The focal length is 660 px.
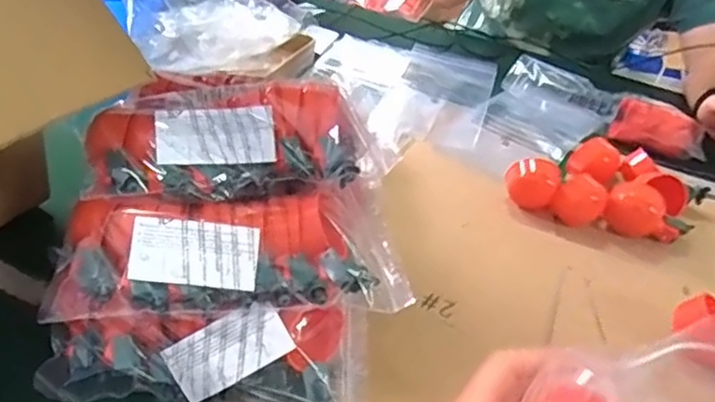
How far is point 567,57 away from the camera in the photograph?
1354mm

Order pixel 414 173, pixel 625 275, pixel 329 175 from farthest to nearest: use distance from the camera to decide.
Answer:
pixel 414 173
pixel 625 275
pixel 329 175

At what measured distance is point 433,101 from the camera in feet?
3.399

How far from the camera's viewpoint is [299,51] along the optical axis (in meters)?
1.032

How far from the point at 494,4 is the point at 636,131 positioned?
1.506ft

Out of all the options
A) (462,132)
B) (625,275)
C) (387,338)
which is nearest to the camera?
(387,338)

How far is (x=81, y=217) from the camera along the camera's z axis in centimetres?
49.7

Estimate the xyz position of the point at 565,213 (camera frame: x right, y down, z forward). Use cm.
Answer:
(24.4, 1.5, 83.2)

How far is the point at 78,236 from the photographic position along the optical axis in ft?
1.641

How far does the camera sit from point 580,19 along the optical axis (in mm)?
1322

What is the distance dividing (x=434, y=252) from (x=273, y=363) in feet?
0.910

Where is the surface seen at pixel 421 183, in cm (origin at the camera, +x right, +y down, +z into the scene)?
(7.8, -2.2, 84.6)

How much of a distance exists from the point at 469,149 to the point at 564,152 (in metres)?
0.130

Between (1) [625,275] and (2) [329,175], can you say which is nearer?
(2) [329,175]

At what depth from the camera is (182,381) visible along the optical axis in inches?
20.34

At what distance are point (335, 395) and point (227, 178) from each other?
0.667 feet

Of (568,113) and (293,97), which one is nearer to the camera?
(293,97)

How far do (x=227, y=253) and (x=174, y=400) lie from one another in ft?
0.442

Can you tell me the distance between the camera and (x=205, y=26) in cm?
95.6

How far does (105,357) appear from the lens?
19.92 inches

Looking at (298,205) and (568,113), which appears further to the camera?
(568,113)

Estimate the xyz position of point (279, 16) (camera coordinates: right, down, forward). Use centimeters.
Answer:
(-12.6, -29.5, 103.8)

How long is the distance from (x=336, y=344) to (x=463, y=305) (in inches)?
7.48
